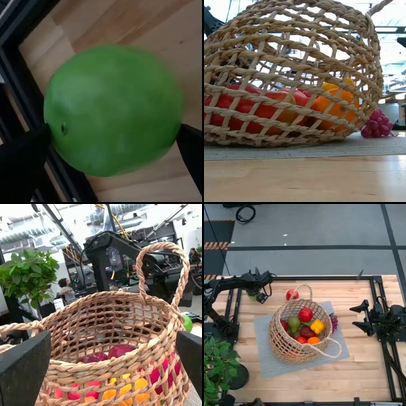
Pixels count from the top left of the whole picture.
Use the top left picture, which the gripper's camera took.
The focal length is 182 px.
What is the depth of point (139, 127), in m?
0.09
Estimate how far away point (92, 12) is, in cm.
15.3
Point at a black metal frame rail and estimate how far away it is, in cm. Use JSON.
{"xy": [19, 83], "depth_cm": 19.0}
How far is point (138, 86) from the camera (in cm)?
8.7
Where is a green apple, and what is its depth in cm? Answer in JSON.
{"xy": [112, 109], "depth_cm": 8.6}
